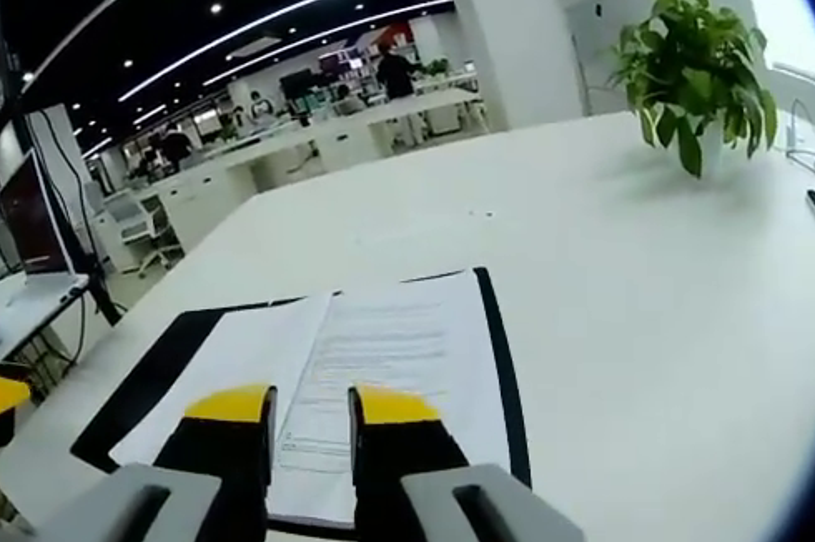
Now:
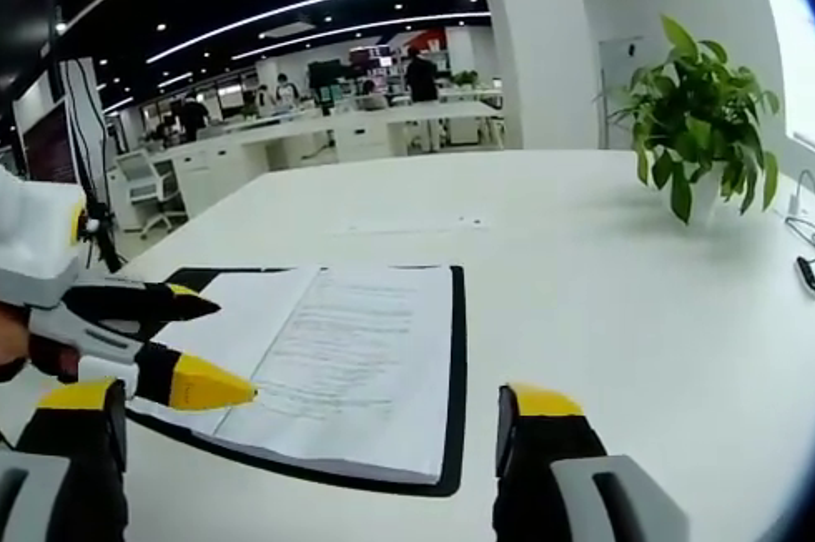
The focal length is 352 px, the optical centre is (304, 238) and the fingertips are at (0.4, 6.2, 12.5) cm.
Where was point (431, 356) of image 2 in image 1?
[475, 378]
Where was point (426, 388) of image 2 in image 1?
[478, 417]
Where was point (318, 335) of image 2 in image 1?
[345, 373]
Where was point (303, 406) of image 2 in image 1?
[343, 460]
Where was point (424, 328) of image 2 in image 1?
[461, 346]
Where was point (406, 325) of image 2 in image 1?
[440, 346]
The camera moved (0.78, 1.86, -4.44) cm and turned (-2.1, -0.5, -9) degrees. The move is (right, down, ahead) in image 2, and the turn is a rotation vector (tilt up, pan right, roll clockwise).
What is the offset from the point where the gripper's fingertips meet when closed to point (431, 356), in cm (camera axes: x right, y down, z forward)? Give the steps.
In image 1: (475, 378)
Lens distortion: too large to triangulate
Estimated depth ≈ 29.7 cm
Right of the camera ≈ 11.7 cm
Down from the camera ≈ 10.9 cm
Offset = (right, down, depth) - fingertips = (11.7, 10.9, 29.7) - (0.4, 6.2, 12.5) = (11.3, 4.7, 17.2) cm
Between the fingers? no
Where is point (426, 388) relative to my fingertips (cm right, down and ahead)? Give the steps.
In image 1: (478, 417)
Lens distortion: too large to triangulate
Estimated depth ≈ 26.2 cm
Right of the camera ≈ 10.2 cm
Down from the camera ≈ 12.5 cm
Offset = (right, down, depth) - fingertips = (10.2, 12.5, 26.2) - (0.4, 6.2, 12.5) = (9.8, 6.3, 13.7) cm
Between the fingers? no
